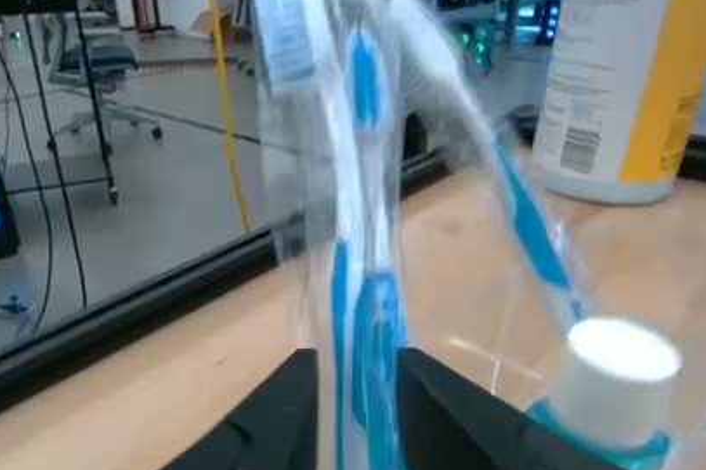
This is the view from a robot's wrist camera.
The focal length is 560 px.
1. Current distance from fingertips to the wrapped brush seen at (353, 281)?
about 2.1 cm
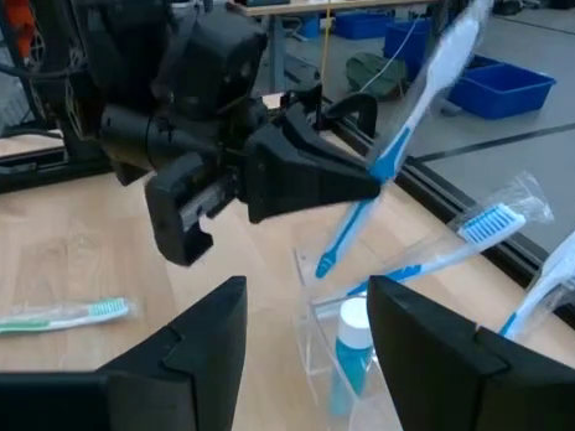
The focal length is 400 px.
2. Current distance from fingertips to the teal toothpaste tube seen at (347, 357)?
about 14.3 cm
